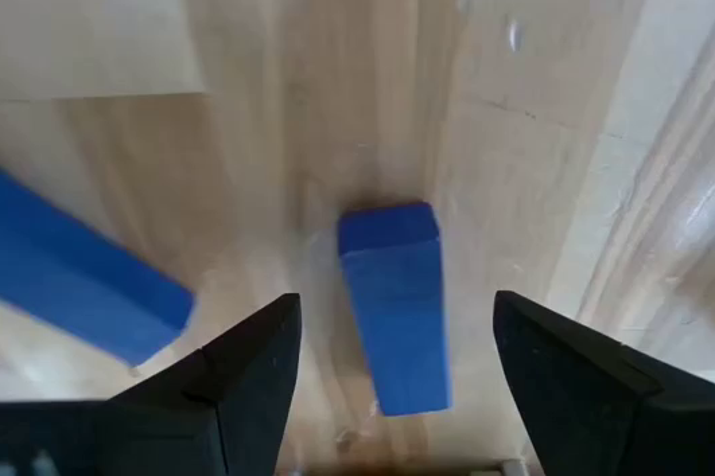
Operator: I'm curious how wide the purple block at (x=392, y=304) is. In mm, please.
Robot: I'd say 24 mm.
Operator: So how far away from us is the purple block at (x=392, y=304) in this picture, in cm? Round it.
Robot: I'd estimate 11 cm.
